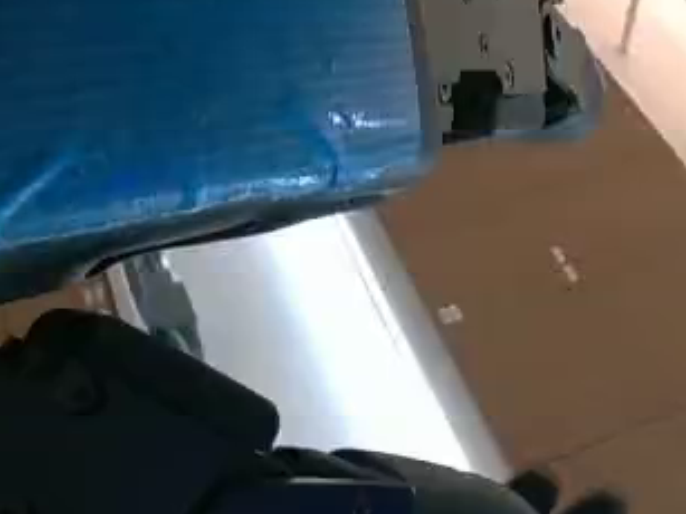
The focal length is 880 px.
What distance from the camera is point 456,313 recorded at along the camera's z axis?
2.399 meters

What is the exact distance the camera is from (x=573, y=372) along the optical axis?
2.277 metres

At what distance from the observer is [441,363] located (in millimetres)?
2307

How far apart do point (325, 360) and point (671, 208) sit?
114.2 cm

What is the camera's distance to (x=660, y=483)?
2086mm

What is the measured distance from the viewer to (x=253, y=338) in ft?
8.050

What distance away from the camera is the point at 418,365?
2342 mm

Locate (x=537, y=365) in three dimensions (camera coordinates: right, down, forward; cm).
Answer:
(52.0, 28.9, 229.3)

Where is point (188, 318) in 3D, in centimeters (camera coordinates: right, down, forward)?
(-41.8, 17.3, 246.4)

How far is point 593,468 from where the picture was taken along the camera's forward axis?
2.121m

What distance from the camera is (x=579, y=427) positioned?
2.183 meters

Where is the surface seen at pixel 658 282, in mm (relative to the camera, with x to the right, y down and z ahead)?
(899, 71, 2430)

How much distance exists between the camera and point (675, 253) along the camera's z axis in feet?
8.179
